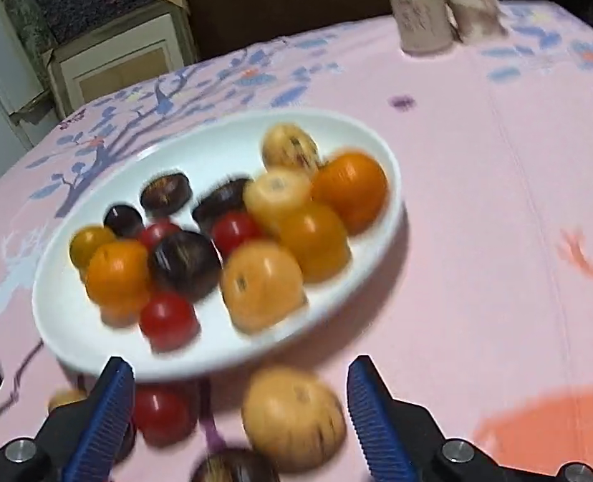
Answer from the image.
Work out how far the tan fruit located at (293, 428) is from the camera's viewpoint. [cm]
15.5
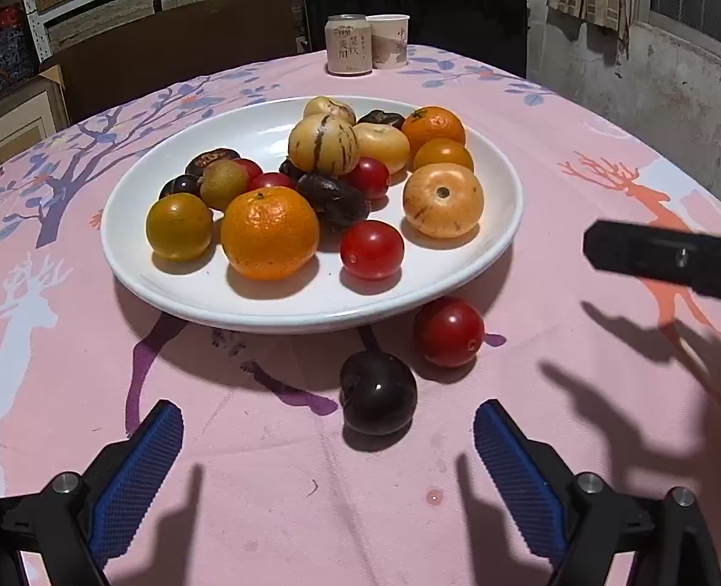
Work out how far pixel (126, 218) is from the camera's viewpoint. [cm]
19.6
